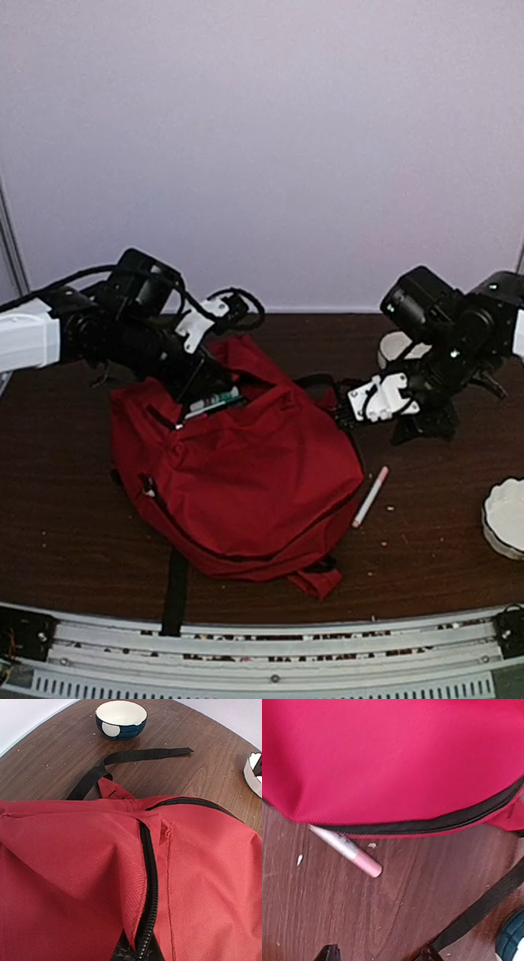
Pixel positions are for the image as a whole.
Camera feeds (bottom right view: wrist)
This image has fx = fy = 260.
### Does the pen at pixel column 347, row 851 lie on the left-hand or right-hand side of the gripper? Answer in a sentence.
To grasp the pen at pixel column 347, row 851, the jaws have to slide left.

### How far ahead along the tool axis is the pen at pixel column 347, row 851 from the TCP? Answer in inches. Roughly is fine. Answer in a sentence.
The forward offset of the pen at pixel column 347, row 851 from the gripper's fingertips along the tool axis is 5 inches.

